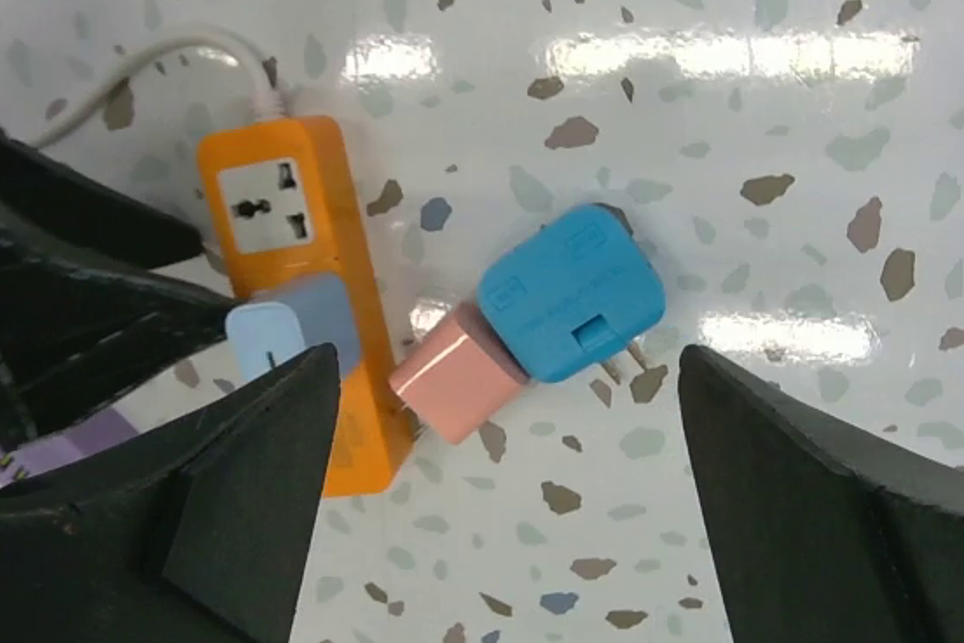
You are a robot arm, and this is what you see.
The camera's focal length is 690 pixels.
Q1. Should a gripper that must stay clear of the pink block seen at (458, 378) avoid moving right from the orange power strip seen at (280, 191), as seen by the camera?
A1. yes

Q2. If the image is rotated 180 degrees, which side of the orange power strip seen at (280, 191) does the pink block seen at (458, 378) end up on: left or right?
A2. left

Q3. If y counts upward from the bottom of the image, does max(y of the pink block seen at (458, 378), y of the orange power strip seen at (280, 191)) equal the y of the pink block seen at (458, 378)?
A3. no

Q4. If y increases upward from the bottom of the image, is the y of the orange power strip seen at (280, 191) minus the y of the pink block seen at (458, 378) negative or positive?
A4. positive

